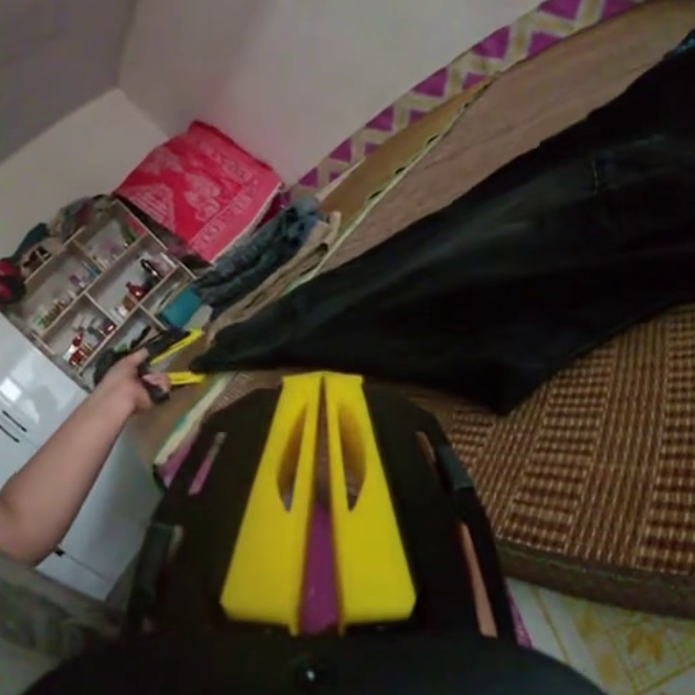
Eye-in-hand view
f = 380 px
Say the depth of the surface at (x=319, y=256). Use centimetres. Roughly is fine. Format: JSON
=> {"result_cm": 101}
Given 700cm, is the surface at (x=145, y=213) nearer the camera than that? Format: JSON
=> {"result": true}
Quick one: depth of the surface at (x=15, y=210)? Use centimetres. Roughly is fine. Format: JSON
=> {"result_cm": 282}
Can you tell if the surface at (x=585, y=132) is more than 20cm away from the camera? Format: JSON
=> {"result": true}
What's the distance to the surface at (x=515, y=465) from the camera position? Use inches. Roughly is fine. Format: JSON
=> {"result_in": 11}
